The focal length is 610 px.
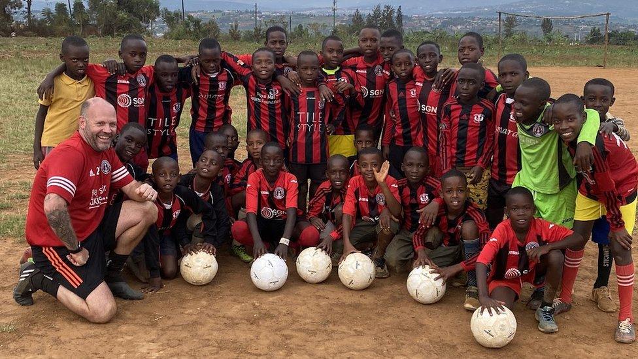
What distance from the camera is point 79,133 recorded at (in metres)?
4.73

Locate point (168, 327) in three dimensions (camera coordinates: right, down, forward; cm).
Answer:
(-113, 111, 455)

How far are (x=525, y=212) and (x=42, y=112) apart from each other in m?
4.64

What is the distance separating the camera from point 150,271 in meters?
5.35

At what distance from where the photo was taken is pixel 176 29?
36719mm

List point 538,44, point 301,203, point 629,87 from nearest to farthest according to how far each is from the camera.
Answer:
point 301,203 → point 629,87 → point 538,44

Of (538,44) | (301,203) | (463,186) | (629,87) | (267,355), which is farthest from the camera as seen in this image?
(538,44)

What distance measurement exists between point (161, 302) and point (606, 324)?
11.6 feet

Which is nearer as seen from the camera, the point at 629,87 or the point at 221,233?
the point at 221,233

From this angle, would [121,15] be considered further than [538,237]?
Yes

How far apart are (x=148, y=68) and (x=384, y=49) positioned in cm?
260

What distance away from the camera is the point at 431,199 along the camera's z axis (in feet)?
18.2

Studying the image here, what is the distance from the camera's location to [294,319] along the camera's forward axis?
186 inches

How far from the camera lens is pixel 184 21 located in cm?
3753

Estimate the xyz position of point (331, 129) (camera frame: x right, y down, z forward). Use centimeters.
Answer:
(14, -55, 658)

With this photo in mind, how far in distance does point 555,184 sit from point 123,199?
12.1ft

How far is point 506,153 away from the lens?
5.41 meters

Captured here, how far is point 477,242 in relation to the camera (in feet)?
16.9

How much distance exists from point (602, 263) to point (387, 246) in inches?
72.8

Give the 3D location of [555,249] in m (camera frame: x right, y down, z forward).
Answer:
(1.80, 0.53, 4.59)

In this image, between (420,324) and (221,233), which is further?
(221,233)

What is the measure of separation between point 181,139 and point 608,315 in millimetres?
7925

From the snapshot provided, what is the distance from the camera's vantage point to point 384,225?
557cm
